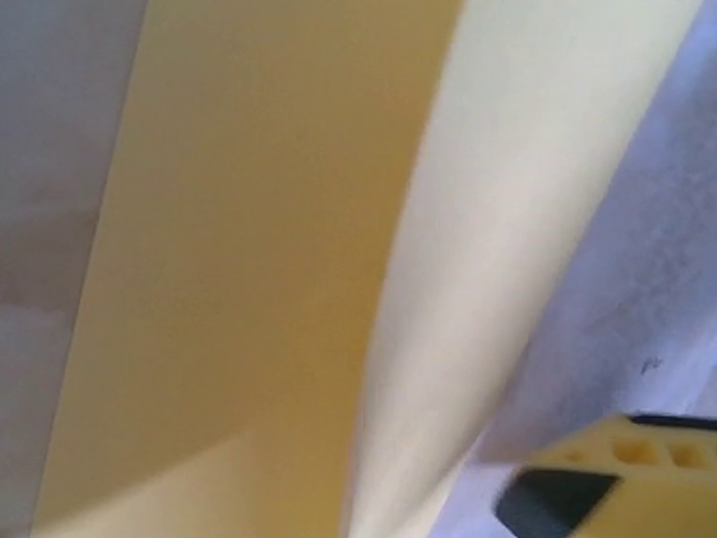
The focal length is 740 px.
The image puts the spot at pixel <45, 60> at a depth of 64 millimeters.
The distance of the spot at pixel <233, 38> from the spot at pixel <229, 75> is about 4 millimeters.
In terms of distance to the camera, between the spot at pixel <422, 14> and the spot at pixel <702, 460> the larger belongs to the spot at pixel <702, 460>.
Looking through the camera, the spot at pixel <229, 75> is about 77 millimeters away.
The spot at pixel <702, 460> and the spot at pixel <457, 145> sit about 105 millimeters from each other.
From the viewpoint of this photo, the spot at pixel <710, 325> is 242 millimeters away.
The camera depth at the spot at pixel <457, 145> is 107 millimeters.
